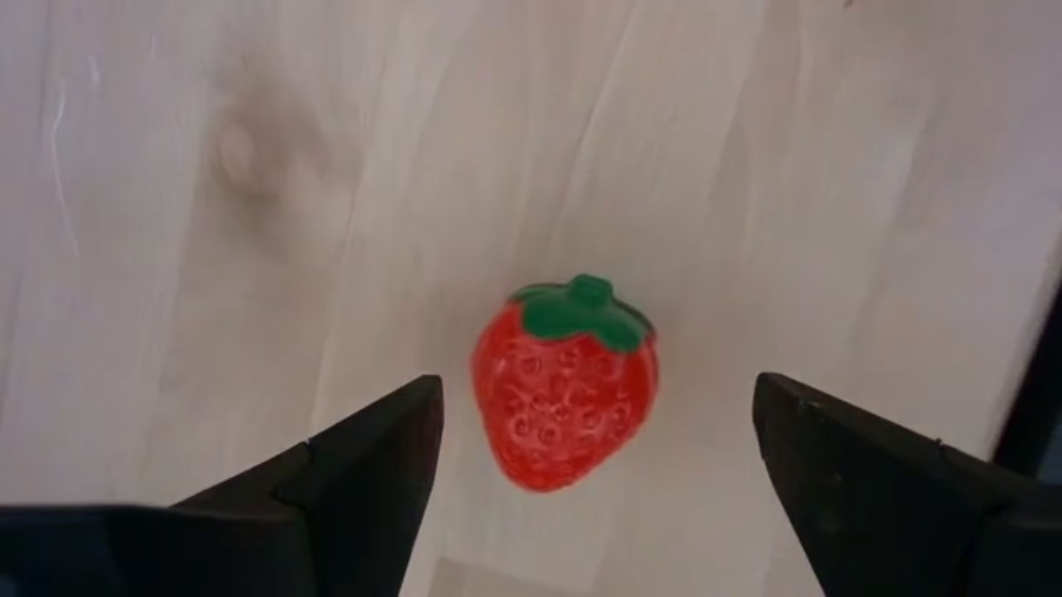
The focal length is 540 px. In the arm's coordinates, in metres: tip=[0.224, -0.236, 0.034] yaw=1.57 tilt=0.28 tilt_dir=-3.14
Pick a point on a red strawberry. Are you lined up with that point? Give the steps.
Red strawberry: at (561, 357)
Going straight down, the gripper lands at: (585, 398)
Gap right in the picture ≈ -0.005 m
Gap up in the picture ≈ 0.008 m
Picture right, in the arm's axes = (cos(yaw), sin(yaw)) = (cos(1.57), sin(1.57)) = (0.001, 1.000)
Picture up, in the arm's axes = (-sin(yaw), cos(yaw)) = (-1.000, 0.001)
Move = gap right × picture right + gap up × picture up = -0.005 × (0.001, 1.000) + 0.008 × (-1.000, 0.001) = (-0.008, -0.005) m
New position = tip + move = (0.224, -0.236) + (-0.008, -0.005) = (0.216, -0.241) m
Length of the move = √((-0.008)² + (-0.005)²) = 0.009 m
Lined up (within 0.02 m)? 0.009 < 0.02, so yes
